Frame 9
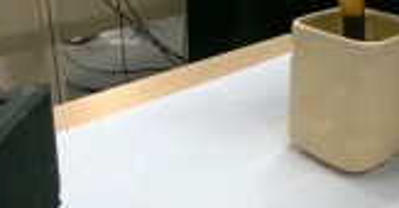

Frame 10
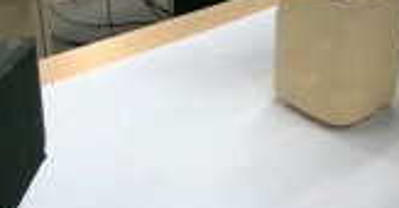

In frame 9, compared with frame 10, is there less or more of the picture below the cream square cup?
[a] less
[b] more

[a]

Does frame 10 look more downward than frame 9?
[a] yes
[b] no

[a]

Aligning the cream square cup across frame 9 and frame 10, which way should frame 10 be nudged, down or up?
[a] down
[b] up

[a]

